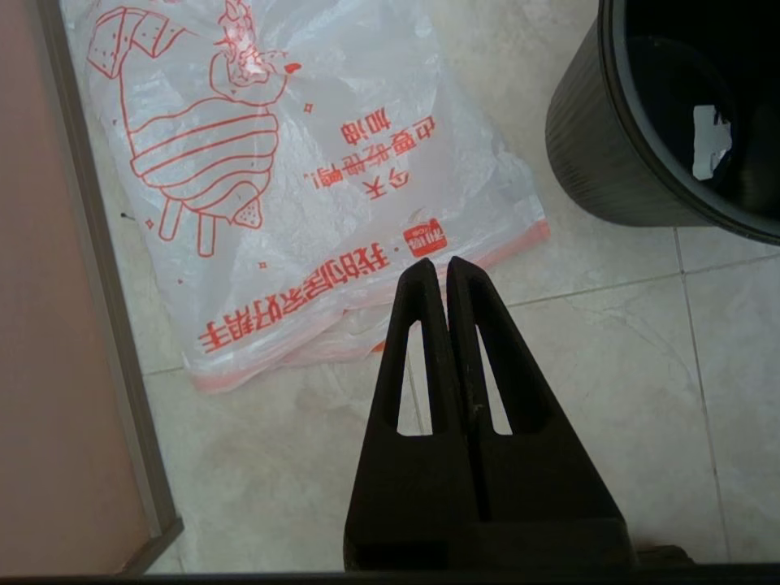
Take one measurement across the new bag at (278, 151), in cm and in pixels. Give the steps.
Real size ≈ 33.4 cm
Endpoints: (126, 212), (455, 82)
Size in pixels = √((455 - 126)² + (212 - 82)²) = 354 px
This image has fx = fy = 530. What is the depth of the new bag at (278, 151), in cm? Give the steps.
Depth = focal length × real size / size in pixels = 530 × 33.4 / 354 = 50.0 cm
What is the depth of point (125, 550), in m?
0.56
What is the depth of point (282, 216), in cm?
53.4
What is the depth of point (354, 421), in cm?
58.8
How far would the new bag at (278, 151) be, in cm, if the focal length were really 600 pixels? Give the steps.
Depth = focal length × real size / size in pixels = 600 × 33.4 / 354 = 56.6 cm
